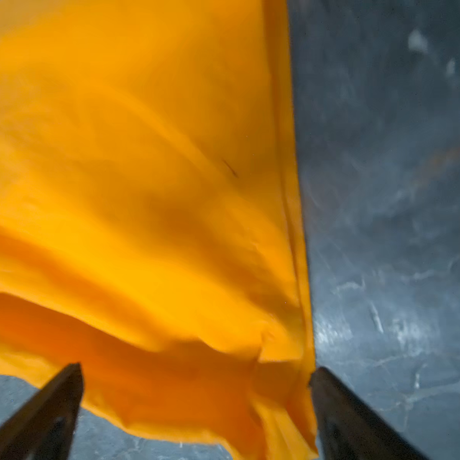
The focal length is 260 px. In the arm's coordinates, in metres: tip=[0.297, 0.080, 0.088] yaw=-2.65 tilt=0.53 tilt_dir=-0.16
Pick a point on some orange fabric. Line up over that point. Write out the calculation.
Orange fabric: at (81, 198)
Spot straight below the gripper: (240, 307)
Offset right in the picture ≈ -0.092 m
Offset up in the picture ≈ 0.059 m
Picture right, in the arm's axes = (cos(yaw), sin(yaw)) = (cos(-2.65), sin(-2.65)) = (-0.882, -0.472)
Picture up, in the arm's axes = (-sin(yaw), cos(yaw)) = (0.472, -0.882)
Move = offset right * picture right + offset up * picture up = -0.092 * (-0.882, -0.472) + 0.059 * (0.472, -0.882) = (0.109, -0.009) m
Goal = tip + move = (0.297, 0.080) + (0.109, -0.009) = (0.406, 0.071) m
Length of the move = sqrt(0.109^2 + (-0.009)^2) = 0.109 m
Lined up to begin with (within 0.02 m)? 0.109 >= 0.02, so no
